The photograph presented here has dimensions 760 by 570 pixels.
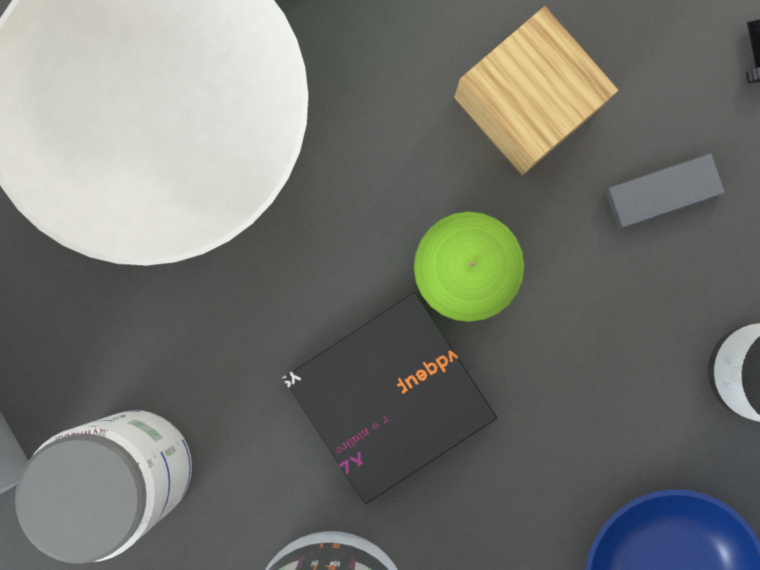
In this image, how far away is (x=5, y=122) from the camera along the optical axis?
0.733 meters

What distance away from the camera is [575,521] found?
0.771 meters

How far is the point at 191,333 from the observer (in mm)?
775

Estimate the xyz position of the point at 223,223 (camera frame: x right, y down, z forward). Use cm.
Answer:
(-8.6, -3.4, 74.1)

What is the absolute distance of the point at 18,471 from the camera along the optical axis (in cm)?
74.5

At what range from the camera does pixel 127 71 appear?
2.545ft

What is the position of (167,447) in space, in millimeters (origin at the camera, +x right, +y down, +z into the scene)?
(-112, 86, 710)

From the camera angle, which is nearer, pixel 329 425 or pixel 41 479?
pixel 41 479

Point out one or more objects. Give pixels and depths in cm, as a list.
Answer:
- jar (102, 485): 62.3 cm
- block (534, 90): 71.8 cm

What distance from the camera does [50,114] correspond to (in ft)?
2.496

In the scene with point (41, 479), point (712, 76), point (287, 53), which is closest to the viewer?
point (41, 479)

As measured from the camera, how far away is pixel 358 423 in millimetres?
746

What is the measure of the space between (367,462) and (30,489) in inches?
7.79

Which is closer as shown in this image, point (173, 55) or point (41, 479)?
point (41, 479)

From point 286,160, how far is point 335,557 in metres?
0.212

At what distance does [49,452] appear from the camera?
24.57 inches

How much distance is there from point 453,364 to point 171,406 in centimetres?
16.6

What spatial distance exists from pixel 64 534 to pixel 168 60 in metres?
0.290
